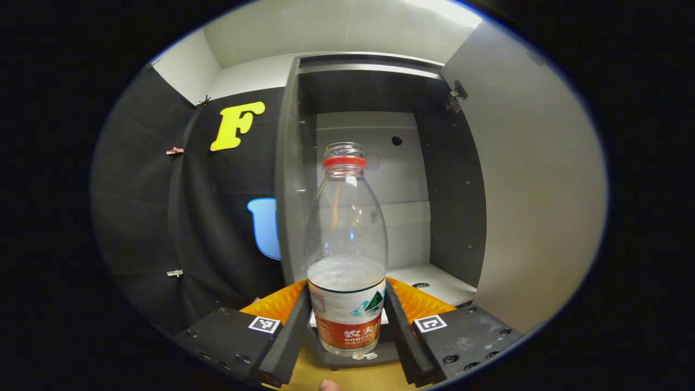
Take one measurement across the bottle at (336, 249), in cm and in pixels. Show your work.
Real span ≈ 5.4 cm
Edge pixels: (304, 249), (387, 249)
Span in pixels = 387 - 304 = 83 px
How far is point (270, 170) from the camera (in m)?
0.69
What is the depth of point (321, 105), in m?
0.49
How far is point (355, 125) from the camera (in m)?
0.56
